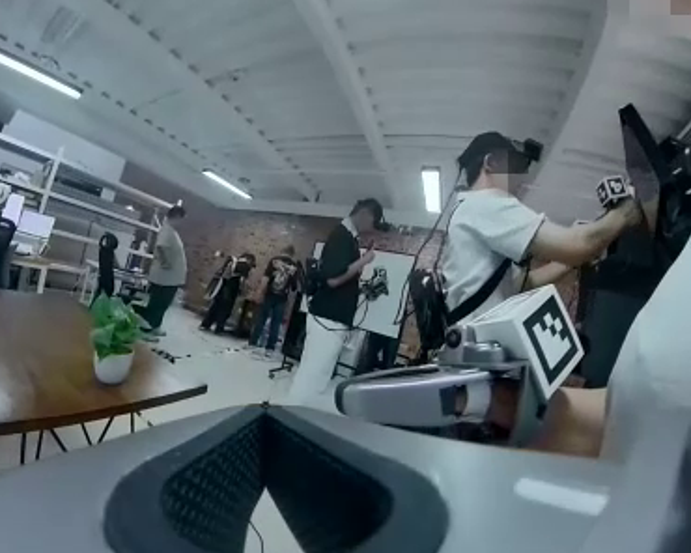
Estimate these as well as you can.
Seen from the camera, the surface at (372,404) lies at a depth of nineteen centimetres.
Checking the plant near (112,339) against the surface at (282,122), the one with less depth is the plant near (112,339).
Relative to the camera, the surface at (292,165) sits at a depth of four hundred six centimetres.
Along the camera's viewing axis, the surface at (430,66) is one hundred ninety-two centimetres out.
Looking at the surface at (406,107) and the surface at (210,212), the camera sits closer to the surface at (406,107).
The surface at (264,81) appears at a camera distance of two hundred twenty-eight centimetres.
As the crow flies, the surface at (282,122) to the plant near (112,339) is three hundred eighteen centimetres.
